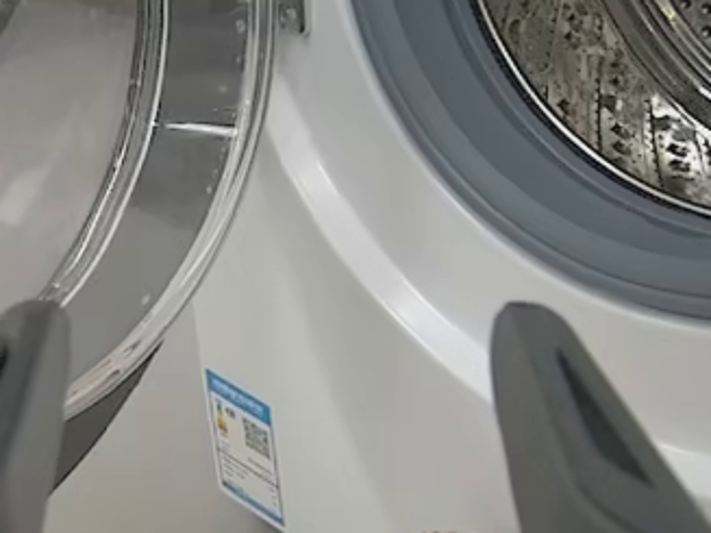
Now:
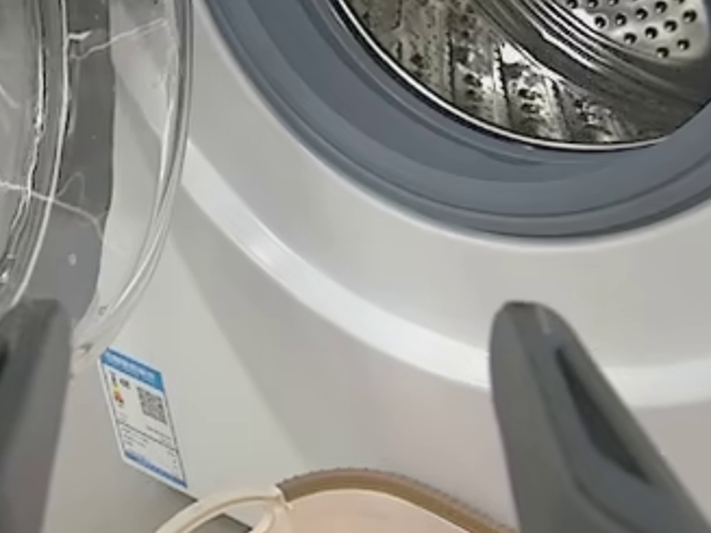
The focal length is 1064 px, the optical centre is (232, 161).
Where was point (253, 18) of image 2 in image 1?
[408, 53]
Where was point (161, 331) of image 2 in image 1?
[267, 361]
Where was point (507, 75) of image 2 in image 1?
[656, 127]
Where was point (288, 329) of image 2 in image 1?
[411, 379]
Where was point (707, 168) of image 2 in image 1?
out of view
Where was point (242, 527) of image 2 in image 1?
out of view
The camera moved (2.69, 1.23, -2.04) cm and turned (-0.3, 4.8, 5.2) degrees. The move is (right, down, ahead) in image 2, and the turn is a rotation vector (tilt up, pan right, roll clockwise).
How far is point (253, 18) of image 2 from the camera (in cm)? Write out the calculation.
In image 1: (408, 53)
Lens distortion: small
Corrected for the turn = (408, 53) rotated by (0.3, -4.8, -5.2) degrees = (307, 37)
Parallax in x = 307 - 253 = 54 px
Pixels from centre = 307 - 232 = 75 px
Depth = (focal length * move right - pixels from centre * move ahead) / parallax = (1064 * 2.69 - 75 * (-2.04)) / 54 = (2862.16 - (-153)) / 54 = 3015.16 / 54 = 55.8 cm
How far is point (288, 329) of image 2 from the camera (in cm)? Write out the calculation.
In image 1: (411, 379)
Lens distortion: small
Corrected for the turn = (411, 379) rotated by (0.3, -4.8, -5.2) degrees = (339, 358)
Parallax in x = 339 - 288 = 51 px
Pixels from centre = 339 - 232 = 107 px
Depth = (focal length * move right - pixels from centre * move ahead) / parallax = (1064 * 2.69 - 107 * (-2.04)) / 51 = (2862.16 - (-218.28)) / 51 = 3080.44 / 51 = 60.4 cm
